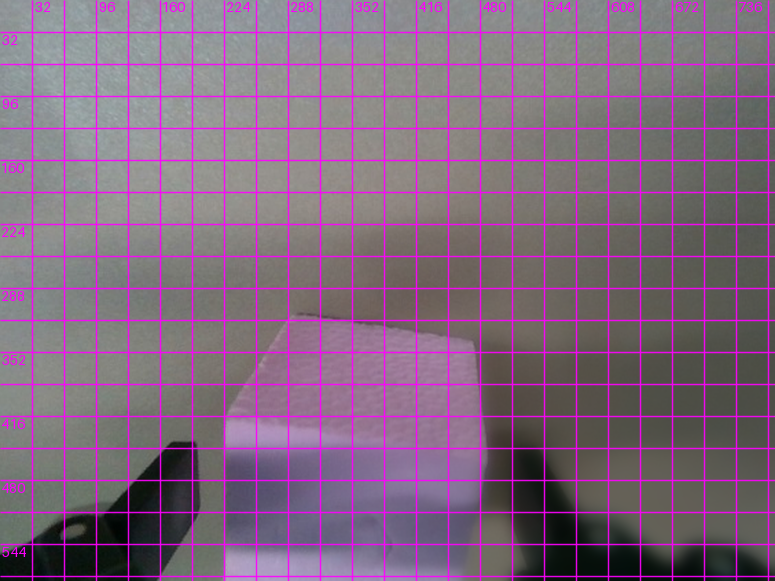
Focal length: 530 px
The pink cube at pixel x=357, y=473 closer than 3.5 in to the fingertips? yes
